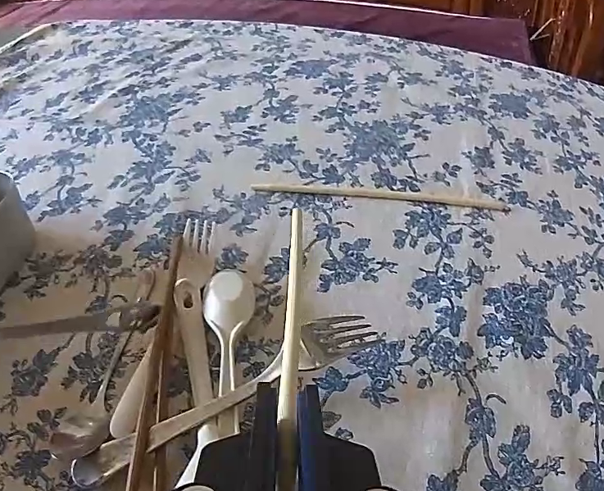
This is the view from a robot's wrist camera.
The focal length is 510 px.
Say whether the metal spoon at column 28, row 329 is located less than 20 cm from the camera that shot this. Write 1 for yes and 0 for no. 0
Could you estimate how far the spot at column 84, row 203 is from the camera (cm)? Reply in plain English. Relative to the camera, the spot at column 84, row 203 sits at a depth of 37.8 cm.
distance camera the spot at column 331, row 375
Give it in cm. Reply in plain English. The camera is separated from the spot at column 331, row 375 by 26.5 cm.
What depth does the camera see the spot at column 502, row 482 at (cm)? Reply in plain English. The z-distance from the camera to the spot at column 502, row 482 is 21.5 cm.
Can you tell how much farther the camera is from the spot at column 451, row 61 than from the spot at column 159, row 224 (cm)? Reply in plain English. The front-to-back separation from the spot at column 159, row 224 back to the spot at column 451, row 61 is 24.2 cm.
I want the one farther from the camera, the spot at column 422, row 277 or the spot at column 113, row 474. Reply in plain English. When the spot at column 422, row 277 and the spot at column 113, row 474 are compared by camera distance, the farther is the spot at column 422, row 277.
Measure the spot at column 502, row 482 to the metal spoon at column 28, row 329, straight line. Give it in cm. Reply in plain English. Straight-line distance, the spot at column 502, row 482 to the metal spoon at column 28, row 329: 28.9 cm.
